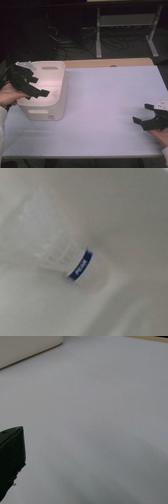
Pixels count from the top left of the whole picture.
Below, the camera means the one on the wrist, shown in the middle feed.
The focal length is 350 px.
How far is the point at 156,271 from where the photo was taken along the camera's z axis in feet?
0.78

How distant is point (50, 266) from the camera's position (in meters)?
0.27

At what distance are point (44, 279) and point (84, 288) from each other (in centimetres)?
3.2

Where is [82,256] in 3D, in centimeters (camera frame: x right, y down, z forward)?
(-0.1, 0.3, 26.0)

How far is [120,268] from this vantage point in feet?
0.88

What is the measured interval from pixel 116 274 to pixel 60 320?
2.18 inches

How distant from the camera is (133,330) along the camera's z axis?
26.7 cm

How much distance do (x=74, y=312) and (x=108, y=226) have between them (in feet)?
0.25

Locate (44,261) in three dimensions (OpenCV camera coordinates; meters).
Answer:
(-0.030, 0.007, 0.265)

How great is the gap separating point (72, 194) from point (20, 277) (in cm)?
8.2

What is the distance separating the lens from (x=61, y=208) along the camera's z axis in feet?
0.85

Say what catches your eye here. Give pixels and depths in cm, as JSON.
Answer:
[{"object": "shuttlecock", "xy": [48, 244], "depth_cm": 26.1}]

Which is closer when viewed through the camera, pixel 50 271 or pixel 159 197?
pixel 159 197

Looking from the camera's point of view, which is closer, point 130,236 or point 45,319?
point 130,236

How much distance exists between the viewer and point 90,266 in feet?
0.87

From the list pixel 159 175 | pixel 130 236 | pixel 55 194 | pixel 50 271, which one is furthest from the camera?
pixel 50 271

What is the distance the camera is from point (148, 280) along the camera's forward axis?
0.846ft

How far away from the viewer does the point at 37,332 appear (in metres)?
0.26
